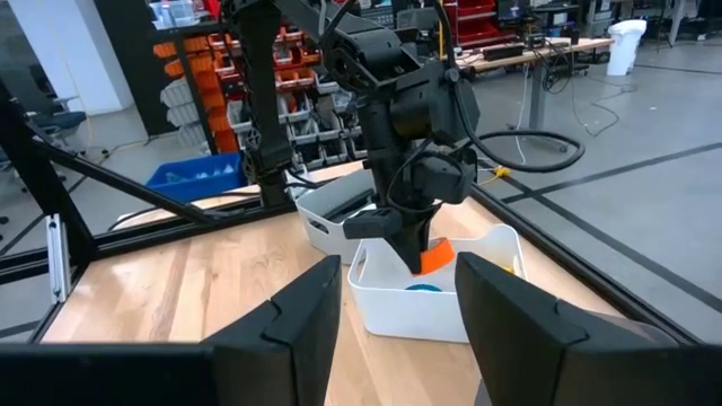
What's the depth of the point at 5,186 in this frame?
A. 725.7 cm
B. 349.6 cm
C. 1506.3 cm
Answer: B
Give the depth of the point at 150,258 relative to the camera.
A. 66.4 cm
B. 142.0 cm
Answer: A
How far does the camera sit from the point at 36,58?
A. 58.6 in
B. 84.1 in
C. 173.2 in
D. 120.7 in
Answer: C
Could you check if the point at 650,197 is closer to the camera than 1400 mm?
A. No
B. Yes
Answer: A
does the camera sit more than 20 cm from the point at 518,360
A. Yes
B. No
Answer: B
